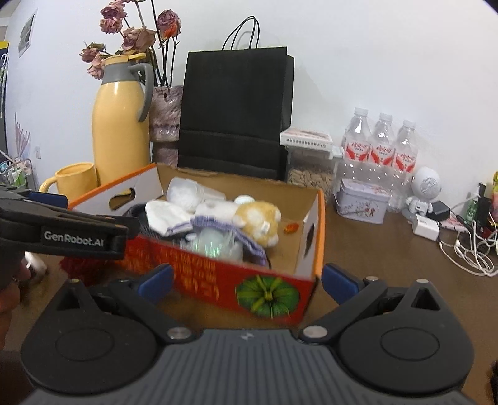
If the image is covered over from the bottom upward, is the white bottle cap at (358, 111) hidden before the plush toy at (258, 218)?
No.
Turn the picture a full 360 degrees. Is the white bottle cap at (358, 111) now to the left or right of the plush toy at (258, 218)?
Right.
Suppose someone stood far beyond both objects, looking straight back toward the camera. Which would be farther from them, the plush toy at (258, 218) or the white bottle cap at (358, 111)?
The plush toy.
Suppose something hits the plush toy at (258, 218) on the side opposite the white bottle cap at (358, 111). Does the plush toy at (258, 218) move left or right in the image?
Right.
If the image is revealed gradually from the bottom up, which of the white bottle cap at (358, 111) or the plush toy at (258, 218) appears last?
The white bottle cap.
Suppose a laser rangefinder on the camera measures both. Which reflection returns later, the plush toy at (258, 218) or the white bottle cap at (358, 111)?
The white bottle cap.
